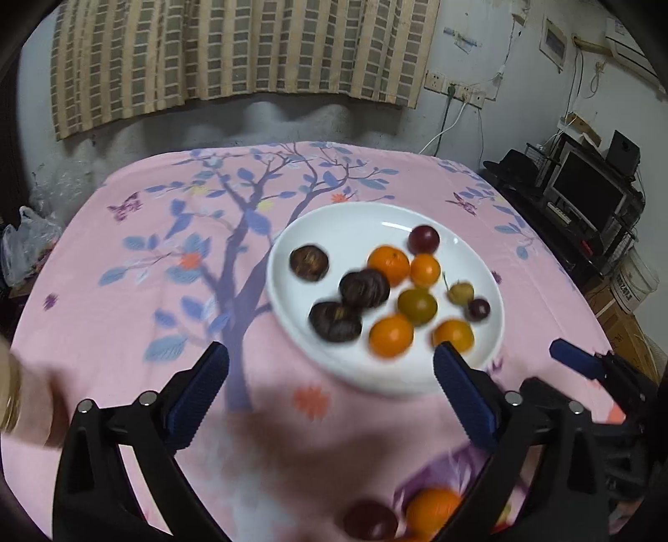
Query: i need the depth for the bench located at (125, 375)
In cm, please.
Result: 16.2
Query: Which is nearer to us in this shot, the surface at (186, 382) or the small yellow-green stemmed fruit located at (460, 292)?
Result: surface at (186, 382)
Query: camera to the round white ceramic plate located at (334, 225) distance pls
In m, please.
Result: 0.315
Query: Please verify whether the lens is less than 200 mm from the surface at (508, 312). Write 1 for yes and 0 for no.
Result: 0
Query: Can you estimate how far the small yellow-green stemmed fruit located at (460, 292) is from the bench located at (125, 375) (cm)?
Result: 34.4
